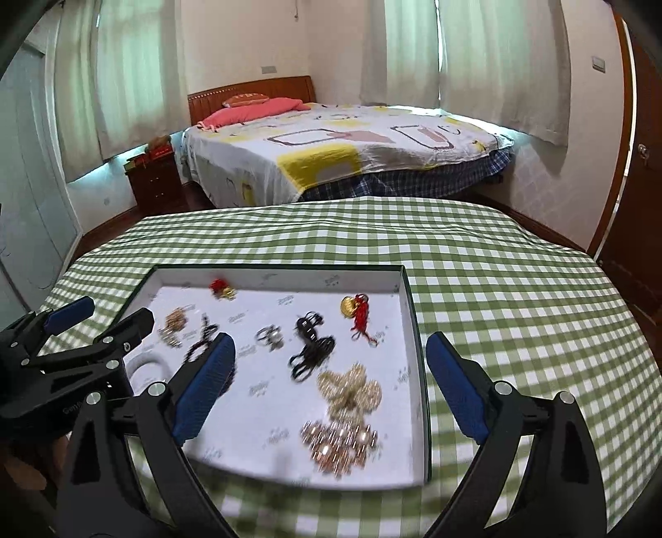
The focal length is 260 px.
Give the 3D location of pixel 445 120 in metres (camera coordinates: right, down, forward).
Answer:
(0.679, -0.867, 1.215)

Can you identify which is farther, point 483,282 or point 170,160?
point 170,160

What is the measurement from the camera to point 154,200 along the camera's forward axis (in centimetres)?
174.4

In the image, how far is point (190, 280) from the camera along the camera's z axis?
0.997 feet

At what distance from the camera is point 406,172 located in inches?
29.14

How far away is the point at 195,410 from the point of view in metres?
0.07

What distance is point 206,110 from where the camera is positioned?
186.4 centimetres

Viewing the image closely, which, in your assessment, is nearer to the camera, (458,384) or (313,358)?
(458,384)

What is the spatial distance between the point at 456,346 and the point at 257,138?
0.84m

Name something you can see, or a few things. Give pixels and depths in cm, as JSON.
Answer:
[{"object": "black corded pendant", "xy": [310, 346], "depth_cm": 21.9}]

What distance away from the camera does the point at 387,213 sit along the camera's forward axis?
468 millimetres

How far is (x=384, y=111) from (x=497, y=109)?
0.77 m

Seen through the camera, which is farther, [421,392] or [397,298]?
[397,298]

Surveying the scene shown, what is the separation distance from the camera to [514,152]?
115.1 cm

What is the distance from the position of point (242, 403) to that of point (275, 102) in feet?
7.66

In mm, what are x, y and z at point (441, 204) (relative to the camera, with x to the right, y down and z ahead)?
(228, -130, 481)

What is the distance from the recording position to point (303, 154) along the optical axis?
0.56 m

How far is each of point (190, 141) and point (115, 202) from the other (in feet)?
3.49
